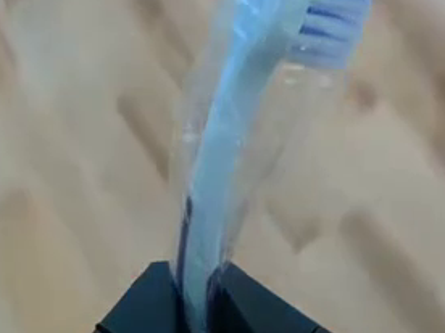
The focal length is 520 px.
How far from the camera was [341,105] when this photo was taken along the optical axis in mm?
320

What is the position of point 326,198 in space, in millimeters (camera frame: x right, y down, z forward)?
(58, 19, 308)

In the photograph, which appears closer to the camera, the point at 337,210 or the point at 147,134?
the point at 337,210

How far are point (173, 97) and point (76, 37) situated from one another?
96 mm

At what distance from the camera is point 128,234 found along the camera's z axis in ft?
1.09

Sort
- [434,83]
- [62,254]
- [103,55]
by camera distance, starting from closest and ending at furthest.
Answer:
[434,83], [62,254], [103,55]

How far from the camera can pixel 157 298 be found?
8.4cm

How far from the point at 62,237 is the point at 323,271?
171 mm

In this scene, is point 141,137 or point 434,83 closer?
point 434,83

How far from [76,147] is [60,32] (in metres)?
0.09

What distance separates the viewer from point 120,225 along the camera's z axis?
13.24 inches

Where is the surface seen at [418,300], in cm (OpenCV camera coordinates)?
(10.1, 7.0, 28.2)

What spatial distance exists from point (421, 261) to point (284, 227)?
2.88 inches

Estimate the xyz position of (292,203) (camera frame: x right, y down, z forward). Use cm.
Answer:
(4.0, 2.2, 31.2)

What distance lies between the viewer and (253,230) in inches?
12.36

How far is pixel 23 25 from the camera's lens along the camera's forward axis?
0.40 meters

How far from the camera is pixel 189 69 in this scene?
351 millimetres

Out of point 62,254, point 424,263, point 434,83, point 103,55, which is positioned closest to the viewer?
point 424,263

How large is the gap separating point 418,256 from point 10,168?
27.5cm

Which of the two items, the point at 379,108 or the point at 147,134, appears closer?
the point at 379,108

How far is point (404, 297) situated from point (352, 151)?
84 millimetres

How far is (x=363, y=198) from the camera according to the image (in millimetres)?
303

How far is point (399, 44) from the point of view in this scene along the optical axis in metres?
0.32
